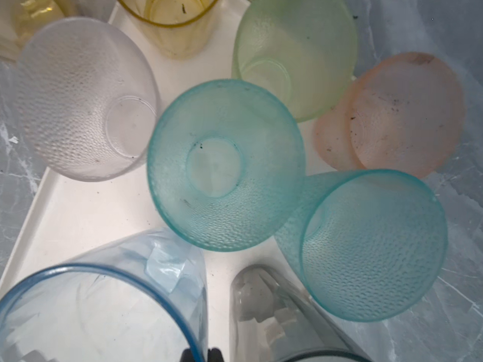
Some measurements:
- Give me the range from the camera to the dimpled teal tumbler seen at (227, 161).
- About 127 millimetres
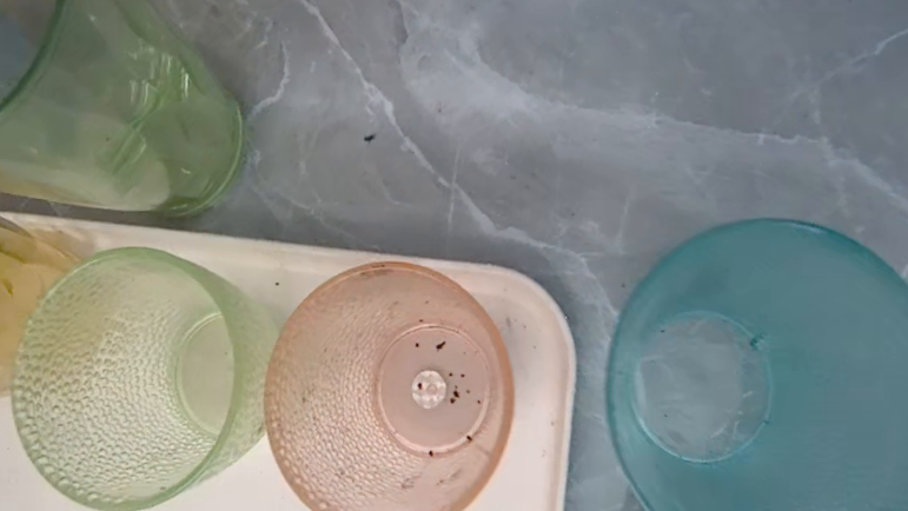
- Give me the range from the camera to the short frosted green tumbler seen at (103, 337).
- About 245 millimetres
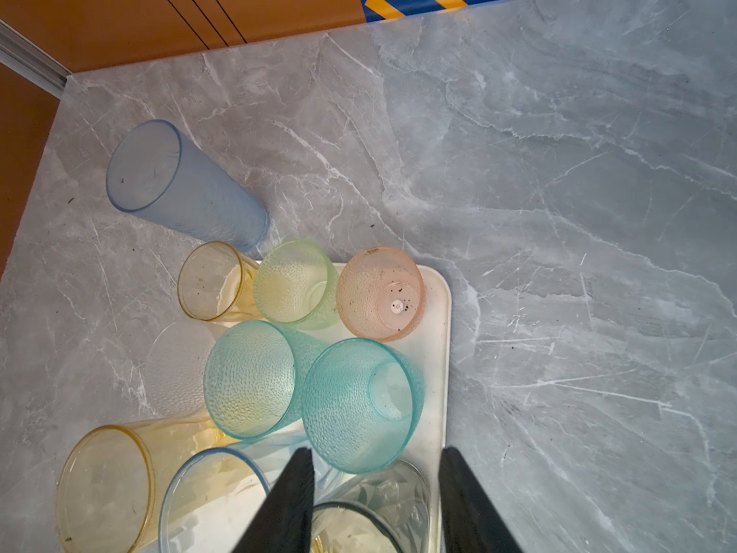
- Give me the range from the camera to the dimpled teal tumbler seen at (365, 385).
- About 214 millimetres
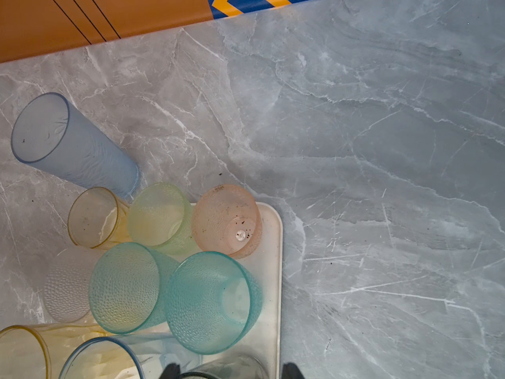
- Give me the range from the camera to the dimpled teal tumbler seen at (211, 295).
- About 223 millimetres
